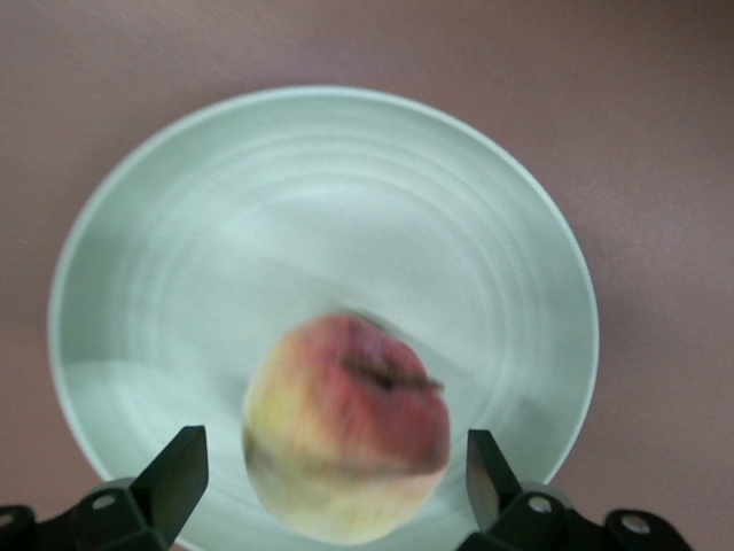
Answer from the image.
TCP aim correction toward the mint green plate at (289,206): 2.3 cm left, then 8.6 cm up
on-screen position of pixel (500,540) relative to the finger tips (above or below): below
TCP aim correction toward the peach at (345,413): 0.3 cm right, then 1.6 cm up
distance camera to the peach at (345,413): 14.8 cm
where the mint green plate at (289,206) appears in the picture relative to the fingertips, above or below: above
